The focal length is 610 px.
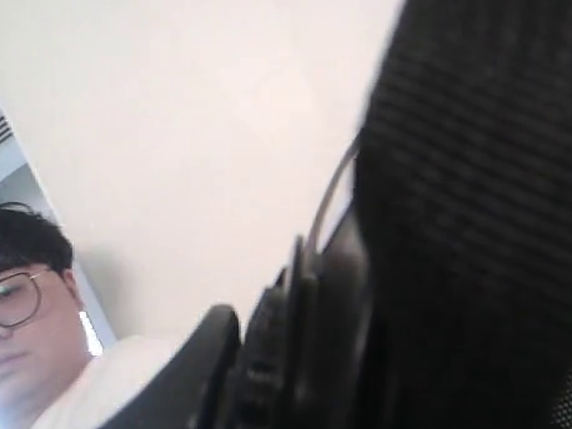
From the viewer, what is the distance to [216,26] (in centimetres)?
79.7

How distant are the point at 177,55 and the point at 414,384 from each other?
799mm

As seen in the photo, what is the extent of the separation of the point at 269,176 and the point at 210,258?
5.38 inches

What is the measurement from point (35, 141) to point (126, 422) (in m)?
0.881

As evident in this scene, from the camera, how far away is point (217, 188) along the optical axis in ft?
2.667

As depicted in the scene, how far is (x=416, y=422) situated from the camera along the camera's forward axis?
2.70 inches

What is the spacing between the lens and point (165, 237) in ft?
2.752

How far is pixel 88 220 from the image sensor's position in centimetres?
86.8

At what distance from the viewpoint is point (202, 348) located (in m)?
0.098

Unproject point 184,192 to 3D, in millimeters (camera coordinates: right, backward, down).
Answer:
(-136, -827, -30)

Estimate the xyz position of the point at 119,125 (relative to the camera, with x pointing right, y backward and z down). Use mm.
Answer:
(-227, -846, -122)

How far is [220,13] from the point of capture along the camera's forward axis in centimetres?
79.3

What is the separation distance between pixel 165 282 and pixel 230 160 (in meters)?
0.189

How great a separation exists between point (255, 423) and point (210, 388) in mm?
11

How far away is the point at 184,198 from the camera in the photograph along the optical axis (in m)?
0.828

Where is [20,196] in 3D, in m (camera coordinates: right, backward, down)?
(-1.249, -2.969, -0.088)

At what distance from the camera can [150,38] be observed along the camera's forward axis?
0.824 m

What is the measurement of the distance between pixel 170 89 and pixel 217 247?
0.221m
